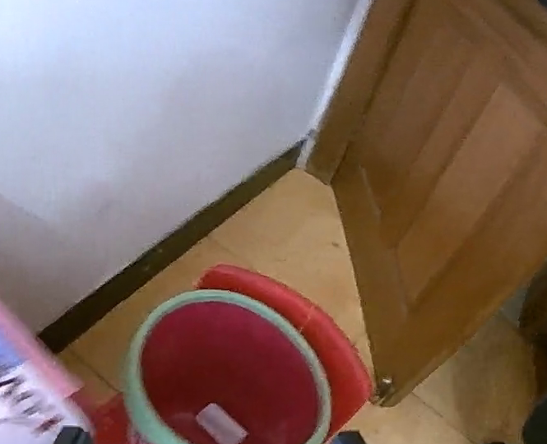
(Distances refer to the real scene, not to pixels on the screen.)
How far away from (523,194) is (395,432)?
2.014 feet

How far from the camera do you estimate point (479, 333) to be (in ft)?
4.470

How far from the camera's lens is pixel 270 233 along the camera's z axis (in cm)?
138.1

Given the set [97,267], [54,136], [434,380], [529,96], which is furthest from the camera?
[434,380]

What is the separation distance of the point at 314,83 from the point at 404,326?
0.683m

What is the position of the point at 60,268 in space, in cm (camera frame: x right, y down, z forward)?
(-36.8, 7.4, 81.8)

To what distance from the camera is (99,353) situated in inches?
38.96

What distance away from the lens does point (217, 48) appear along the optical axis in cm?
84.7

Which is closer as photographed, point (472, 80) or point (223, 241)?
point (472, 80)

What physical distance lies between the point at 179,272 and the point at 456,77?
781 mm

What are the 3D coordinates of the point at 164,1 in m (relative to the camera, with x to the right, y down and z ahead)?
(-0.143, -0.318, 0.657)

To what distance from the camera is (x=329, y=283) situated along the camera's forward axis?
1.318m

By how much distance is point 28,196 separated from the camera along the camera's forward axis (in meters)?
0.648

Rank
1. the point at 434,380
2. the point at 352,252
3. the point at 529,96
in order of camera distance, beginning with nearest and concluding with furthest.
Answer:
the point at 529,96
the point at 434,380
the point at 352,252

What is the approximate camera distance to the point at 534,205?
739 mm

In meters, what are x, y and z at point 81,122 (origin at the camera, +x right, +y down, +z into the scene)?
(-0.262, -0.147, 0.662)

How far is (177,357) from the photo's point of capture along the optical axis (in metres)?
0.633

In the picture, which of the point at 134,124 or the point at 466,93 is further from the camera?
the point at 466,93

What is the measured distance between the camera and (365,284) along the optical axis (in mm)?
1284

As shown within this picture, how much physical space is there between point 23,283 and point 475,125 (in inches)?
34.06

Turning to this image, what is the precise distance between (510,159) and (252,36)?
0.517m

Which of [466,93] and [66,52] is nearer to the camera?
[66,52]

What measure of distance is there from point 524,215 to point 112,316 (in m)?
0.857
